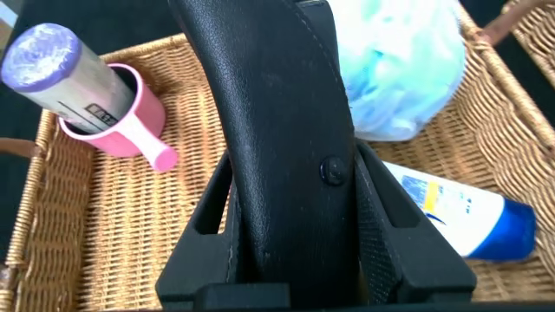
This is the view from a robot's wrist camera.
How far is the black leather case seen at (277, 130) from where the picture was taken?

8.5 cm

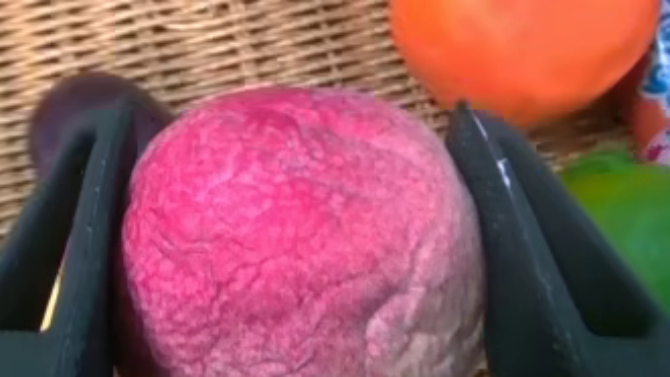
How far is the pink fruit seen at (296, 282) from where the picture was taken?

9.3 cm

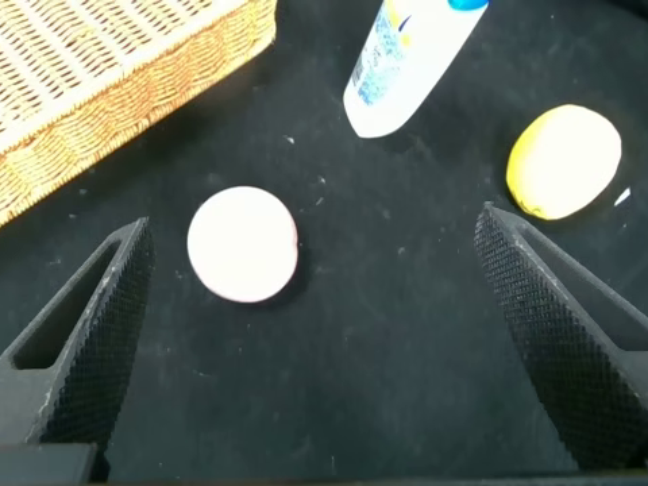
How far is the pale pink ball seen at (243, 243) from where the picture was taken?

24.8 cm

